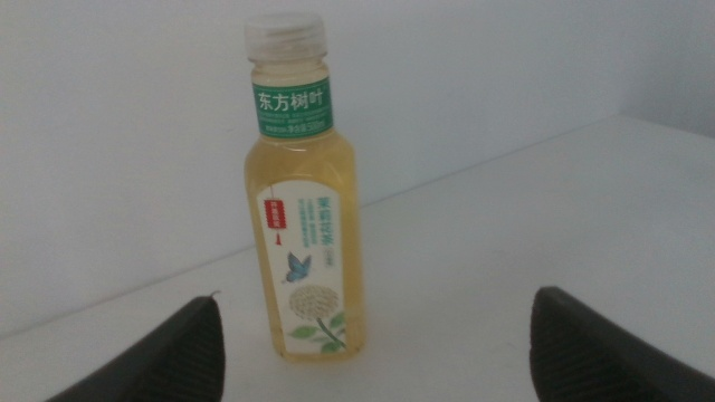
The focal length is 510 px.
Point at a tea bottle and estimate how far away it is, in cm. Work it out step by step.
Location: (304, 195)
Edges: (246, 191), (355, 182)
Size in pixels = √((355 − 246)² + (191 − 182)²) = 109 px
Real size ≈ 5.8 cm
Distance from the camera = focal length × real size / size in pixels = 510 × 5.8 / 109 = 27.1 cm
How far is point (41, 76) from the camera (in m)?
0.33
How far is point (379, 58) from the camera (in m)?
0.46
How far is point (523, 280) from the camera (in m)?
0.39
